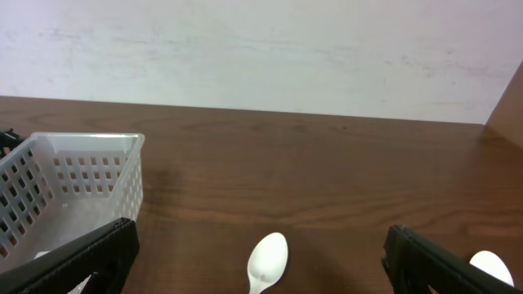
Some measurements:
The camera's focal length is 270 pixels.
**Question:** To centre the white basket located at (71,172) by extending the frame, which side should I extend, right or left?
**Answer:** left

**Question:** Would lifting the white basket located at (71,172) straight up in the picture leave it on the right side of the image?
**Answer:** no

